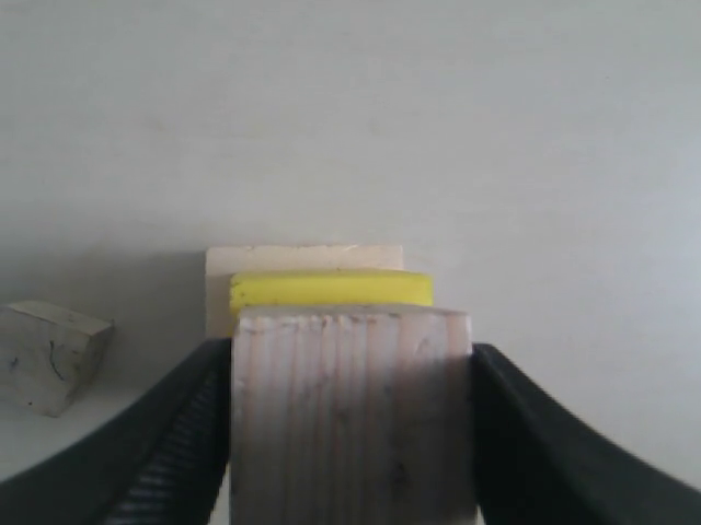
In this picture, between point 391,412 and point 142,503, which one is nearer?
point 142,503

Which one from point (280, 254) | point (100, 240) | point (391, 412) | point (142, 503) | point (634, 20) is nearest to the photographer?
point (142, 503)

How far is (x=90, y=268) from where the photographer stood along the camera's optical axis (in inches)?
11.01

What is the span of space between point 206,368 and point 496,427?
56mm

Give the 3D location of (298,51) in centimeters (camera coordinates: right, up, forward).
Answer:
(-2.8, 10.4, 30.2)

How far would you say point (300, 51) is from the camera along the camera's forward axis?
0.990 ft

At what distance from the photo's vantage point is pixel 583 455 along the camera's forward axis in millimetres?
74

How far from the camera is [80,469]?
2.75 inches

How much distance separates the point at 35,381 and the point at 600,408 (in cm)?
30.0

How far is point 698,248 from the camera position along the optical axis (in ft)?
1.101

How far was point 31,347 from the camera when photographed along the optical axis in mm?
238

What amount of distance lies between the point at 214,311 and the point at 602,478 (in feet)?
0.540

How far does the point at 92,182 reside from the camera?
28.2 cm

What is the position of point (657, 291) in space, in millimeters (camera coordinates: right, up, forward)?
(188, -32, 330)

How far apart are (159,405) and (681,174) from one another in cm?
34.8

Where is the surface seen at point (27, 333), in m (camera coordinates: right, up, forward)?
(-0.140, -0.042, 0.238)

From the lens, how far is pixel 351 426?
0.336ft

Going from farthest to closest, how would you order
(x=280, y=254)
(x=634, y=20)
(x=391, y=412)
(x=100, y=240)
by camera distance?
(x=634, y=20)
(x=100, y=240)
(x=280, y=254)
(x=391, y=412)

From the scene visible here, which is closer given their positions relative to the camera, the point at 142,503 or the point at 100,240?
the point at 142,503

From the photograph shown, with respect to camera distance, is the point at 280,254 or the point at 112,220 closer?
the point at 280,254

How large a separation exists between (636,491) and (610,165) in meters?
0.299

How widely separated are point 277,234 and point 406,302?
147mm

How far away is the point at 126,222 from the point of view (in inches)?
11.16
